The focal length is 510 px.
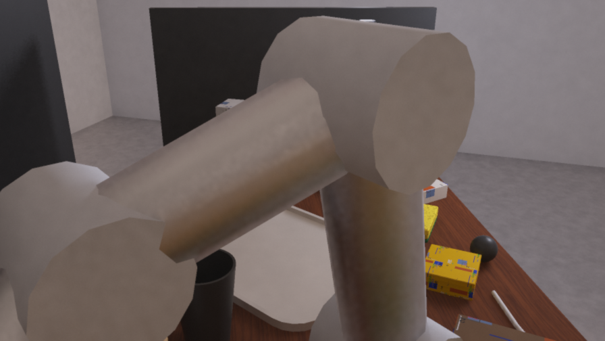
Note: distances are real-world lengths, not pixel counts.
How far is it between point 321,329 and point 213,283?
0.509 ft

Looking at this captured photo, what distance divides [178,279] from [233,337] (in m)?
0.35

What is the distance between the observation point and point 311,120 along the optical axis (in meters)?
0.28

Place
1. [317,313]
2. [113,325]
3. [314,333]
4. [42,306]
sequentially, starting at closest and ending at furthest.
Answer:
[42,306]
[113,325]
[314,333]
[317,313]

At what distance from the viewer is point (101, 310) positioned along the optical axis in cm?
26.3

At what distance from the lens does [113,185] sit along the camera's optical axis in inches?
11.14

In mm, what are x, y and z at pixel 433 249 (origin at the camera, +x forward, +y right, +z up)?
(743, 192, -116)

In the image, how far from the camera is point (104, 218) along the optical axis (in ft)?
0.84

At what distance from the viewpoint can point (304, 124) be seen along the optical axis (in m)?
0.28

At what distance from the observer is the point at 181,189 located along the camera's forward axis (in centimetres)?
27.3

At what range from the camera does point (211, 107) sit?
43.11 inches

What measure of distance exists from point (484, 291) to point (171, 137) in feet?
2.36

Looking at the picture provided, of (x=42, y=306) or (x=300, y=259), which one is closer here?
(x=42, y=306)

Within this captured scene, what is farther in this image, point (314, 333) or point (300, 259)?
point (300, 259)

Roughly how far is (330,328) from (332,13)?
774 millimetres

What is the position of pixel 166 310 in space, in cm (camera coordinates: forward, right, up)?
(29.1, -7.8, -8.0)

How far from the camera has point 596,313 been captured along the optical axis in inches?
83.18

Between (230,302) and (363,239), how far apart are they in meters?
0.29

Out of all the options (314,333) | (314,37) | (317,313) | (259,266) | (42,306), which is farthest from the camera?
(259,266)

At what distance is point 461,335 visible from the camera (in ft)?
1.66

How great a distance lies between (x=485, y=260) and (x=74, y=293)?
63.3 cm

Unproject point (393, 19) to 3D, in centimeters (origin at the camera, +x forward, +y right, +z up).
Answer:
(106.7, 19.3, 31.6)

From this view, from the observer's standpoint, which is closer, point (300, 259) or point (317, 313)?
point (317, 313)
